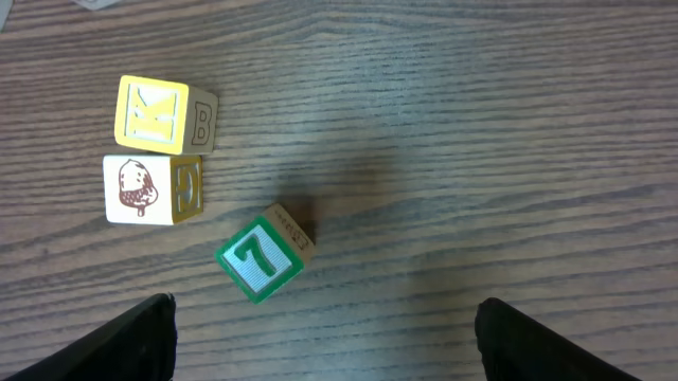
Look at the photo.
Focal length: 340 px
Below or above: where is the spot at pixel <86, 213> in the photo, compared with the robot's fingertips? Above.
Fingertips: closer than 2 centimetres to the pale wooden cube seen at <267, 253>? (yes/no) No.
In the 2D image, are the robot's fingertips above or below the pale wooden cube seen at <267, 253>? Below.
